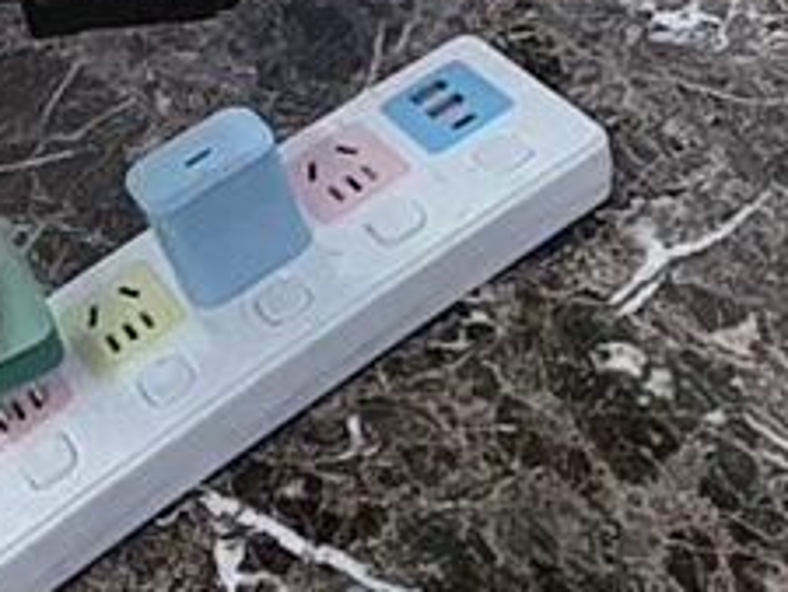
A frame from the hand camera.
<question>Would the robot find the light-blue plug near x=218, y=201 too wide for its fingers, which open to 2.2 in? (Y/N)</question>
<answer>N</answer>
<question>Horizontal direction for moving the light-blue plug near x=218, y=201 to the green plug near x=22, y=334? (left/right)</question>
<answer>left</answer>
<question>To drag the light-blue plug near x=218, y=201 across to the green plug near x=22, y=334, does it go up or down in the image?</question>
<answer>down</answer>
